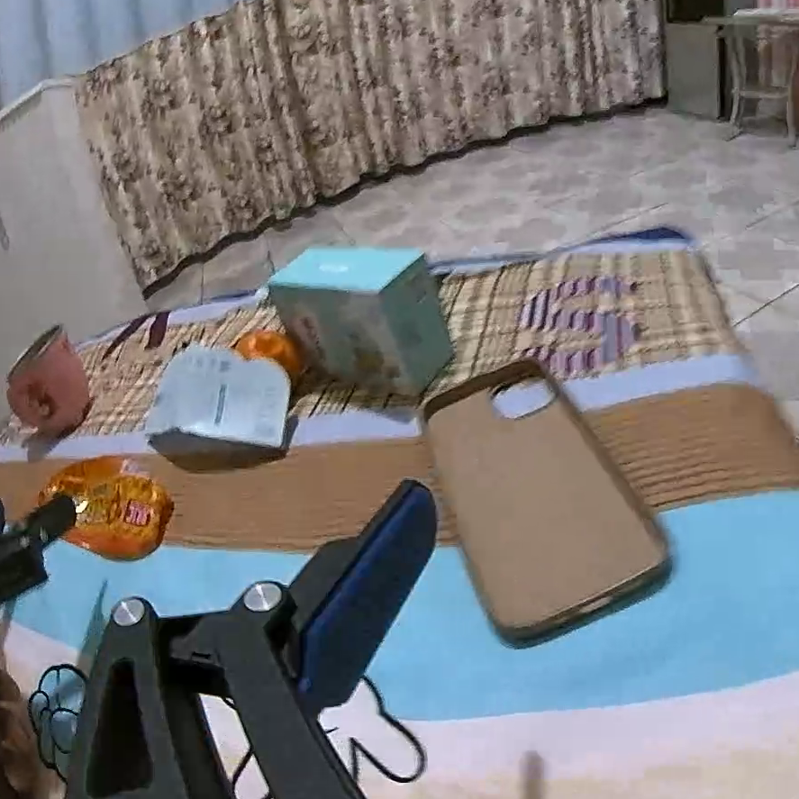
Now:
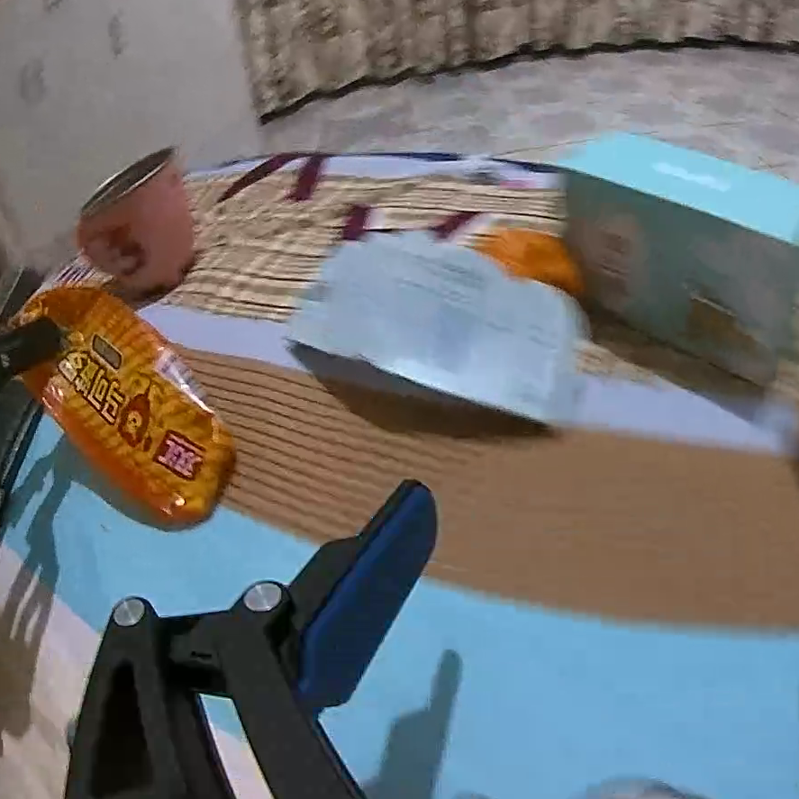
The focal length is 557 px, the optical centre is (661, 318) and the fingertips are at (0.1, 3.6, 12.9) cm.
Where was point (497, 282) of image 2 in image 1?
[238, 364]
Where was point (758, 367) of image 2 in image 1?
[408, 384]
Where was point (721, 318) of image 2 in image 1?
[375, 357]
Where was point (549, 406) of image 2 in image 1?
[278, 437]
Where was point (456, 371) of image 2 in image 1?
[224, 426]
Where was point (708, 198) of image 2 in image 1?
[338, 278]
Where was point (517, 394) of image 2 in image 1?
[262, 433]
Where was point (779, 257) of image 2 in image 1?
[374, 304]
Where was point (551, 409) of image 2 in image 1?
[281, 438]
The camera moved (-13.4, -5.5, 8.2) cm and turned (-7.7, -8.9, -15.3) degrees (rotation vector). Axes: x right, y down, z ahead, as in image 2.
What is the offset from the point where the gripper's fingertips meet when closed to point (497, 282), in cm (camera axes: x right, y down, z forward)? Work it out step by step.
In image 1: (238, 364)
Lens distortion: too large to triangulate
Depth by eye: about 19.8 cm
Right of the camera: about -6.0 cm
Down from the camera: about -1.3 cm
From the fingertips = (right, down, depth) - fingertips = (-6.0, -1.3, 19.8) - (0.1, 3.6, 12.9) = (-6.1, -4.9, 6.9) cm
Would closing now pinch that exact spot? no
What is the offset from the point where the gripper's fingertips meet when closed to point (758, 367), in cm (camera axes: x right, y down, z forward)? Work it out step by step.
In image 1: (408, 384)
Lens distortion: too large to triangulate
Depth by eye: about 21.8 cm
Right of the camera = (x - centre x) * depth / focal length = (758 - 661) * 21.8 / 557 = 3.8 cm
Down from the camera = (y - centre y) * depth / focal length = (367 - 318) * 21.8 / 557 = 1.9 cm
From the fingertips = (right, down, depth) - fingertips = (3.8, 1.9, 21.8) - (0.1, 3.6, 12.9) = (3.7, -1.7, 8.9) cm
Would closing now pinch that exact spot? no
